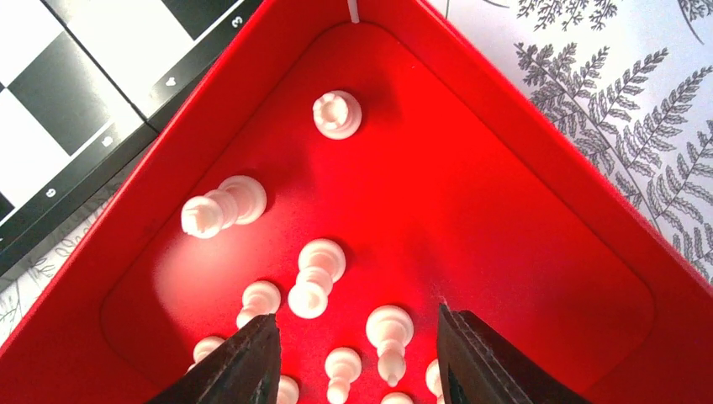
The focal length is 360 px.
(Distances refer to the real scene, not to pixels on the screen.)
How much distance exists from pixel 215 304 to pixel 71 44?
0.111m

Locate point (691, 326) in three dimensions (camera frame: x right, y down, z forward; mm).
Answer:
(118, 43, 127)

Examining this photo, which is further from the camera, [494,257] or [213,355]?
[494,257]

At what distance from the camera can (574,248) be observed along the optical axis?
14.5cm

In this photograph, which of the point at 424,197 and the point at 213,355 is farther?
the point at 424,197

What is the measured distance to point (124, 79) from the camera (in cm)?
12.7

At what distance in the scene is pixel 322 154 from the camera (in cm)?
14.1

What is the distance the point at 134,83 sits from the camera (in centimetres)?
12.7

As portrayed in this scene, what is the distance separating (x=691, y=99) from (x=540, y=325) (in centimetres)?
10.4

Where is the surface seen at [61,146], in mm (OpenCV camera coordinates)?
(-110, -22, 133)

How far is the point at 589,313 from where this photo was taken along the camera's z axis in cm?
15.0

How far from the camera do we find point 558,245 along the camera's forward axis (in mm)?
145

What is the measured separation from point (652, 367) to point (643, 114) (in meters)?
0.099

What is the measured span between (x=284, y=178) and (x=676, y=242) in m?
0.162

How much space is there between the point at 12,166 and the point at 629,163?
0.238m

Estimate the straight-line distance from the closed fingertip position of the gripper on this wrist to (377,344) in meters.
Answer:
0.055

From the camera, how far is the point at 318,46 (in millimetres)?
134

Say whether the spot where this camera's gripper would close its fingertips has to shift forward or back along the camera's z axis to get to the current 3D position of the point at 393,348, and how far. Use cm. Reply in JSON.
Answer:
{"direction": "forward", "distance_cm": 3.9}

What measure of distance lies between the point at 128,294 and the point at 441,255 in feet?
0.449

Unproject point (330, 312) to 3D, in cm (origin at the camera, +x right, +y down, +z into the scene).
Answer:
(-1.2, 4.6, 15.5)

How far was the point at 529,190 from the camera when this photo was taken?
14.1 centimetres

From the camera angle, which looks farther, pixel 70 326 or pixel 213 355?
pixel 70 326

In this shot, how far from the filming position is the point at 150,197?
4.32 inches

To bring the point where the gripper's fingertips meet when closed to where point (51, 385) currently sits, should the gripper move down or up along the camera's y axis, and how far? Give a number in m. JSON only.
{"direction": "down", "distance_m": 0.032}

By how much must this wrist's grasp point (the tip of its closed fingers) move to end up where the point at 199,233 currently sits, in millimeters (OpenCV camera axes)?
(-48, -26, 10)
